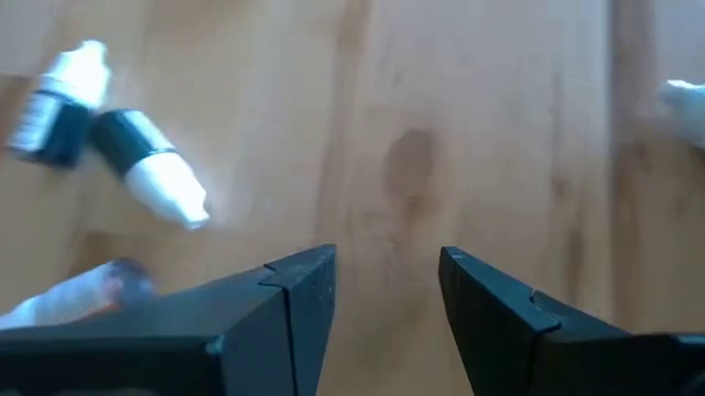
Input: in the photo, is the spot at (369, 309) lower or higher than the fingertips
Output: In the photo, the spot at (369, 309) appears lower than the fingertips.
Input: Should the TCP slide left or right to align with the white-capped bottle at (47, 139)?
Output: From what I can see, left.
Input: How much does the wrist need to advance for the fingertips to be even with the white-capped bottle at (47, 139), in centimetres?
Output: About 2.0 centimeters.
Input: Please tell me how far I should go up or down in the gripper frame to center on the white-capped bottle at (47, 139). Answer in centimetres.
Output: Jog 3.3 centimeters up.
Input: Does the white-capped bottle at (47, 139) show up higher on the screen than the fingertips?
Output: Yes.
